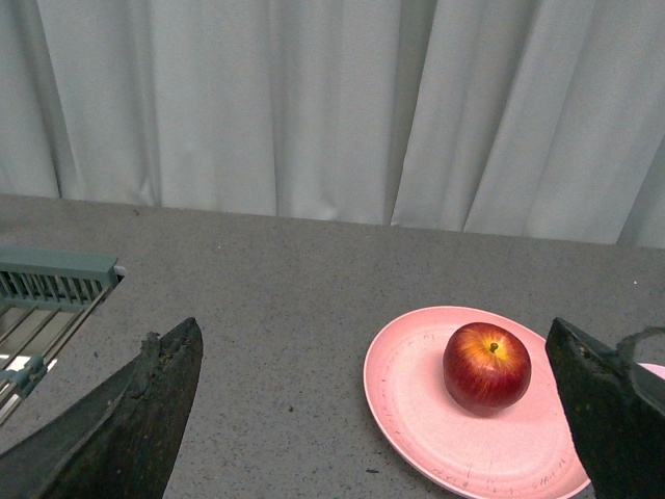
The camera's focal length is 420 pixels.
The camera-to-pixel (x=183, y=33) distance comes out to 23 inches.
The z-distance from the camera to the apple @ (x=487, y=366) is 15 inches.
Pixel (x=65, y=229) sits 27 inches from the camera.
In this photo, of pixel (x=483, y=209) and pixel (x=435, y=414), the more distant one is pixel (x=483, y=209).
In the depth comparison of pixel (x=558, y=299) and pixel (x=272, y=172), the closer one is pixel (x=558, y=299).
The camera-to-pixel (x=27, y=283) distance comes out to 24 inches.
